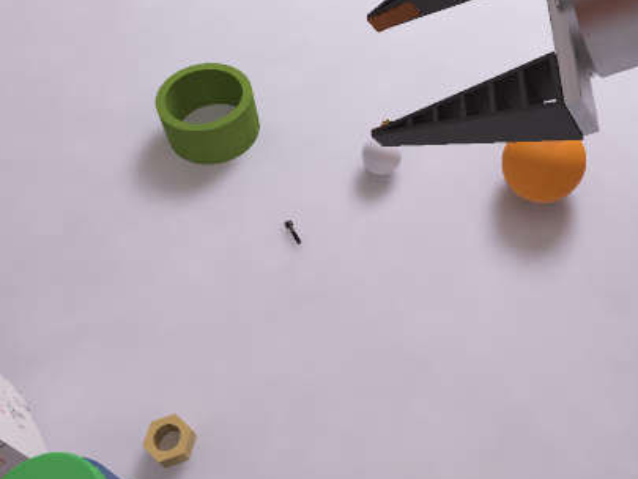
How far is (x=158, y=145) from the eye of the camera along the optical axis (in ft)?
2.270

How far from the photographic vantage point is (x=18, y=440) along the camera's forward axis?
1.525 ft

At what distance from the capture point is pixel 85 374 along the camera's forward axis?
55.3 cm

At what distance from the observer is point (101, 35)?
80.0 centimetres

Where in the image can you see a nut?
[161, 430]

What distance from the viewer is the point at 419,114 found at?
0.246 m

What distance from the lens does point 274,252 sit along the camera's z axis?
605mm

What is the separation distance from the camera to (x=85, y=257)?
24.38 inches
